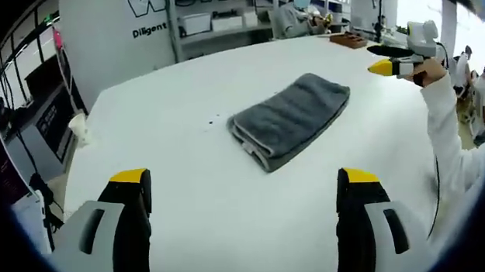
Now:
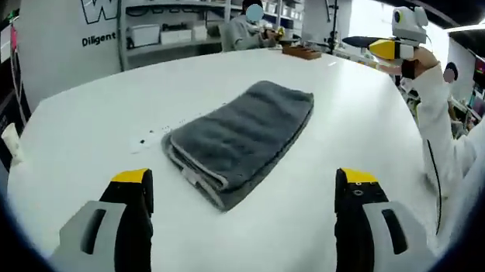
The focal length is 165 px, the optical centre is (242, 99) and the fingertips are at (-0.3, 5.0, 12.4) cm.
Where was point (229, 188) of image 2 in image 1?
[274, 155]
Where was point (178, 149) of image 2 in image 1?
[240, 128]
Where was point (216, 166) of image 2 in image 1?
[267, 140]
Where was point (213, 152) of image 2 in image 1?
[265, 130]
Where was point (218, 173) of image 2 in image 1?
[268, 146]
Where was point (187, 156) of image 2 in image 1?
[246, 133]
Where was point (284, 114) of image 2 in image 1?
[321, 104]
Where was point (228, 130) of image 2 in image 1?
[277, 115]
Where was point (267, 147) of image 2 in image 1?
[304, 130]
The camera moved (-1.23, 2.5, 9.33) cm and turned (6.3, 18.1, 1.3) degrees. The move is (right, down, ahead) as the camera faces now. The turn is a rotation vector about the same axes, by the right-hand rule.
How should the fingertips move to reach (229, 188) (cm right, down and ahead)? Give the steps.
Same point in image 1: (274, 155)
Lens distortion: too large to triangulate
Depth ≈ 17.8 cm
Right of the camera ≈ -1.6 cm
Down from the camera ≈ 10.8 cm
From the fingertips = (right, down, depth) - fingertips = (-1.6, 10.8, 17.8) - (-0.3, 5.0, 12.4) = (-1.3, 5.8, 5.4) cm
Between the fingers? no
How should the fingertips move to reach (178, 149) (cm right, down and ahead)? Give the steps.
Same point in image 1: (240, 128)
Lens distortion: small
Without the rotation = (240, 128) rotated by (-6.3, -18.1, -1.3) degrees = (186, 150)
Shift in x = 186 - 178 = 8 px, too small to triangulate
Depth ≈ 23.7 cm
Right of the camera ≈ -10.0 cm
Down from the camera ≈ 8.0 cm
From the fingertips = (right, down, depth) - fingertips = (-10.0, 8.0, 23.7) - (-0.3, 5.0, 12.4) = (-9.7, 3.0, 11.3) cm
Between the fingers? no
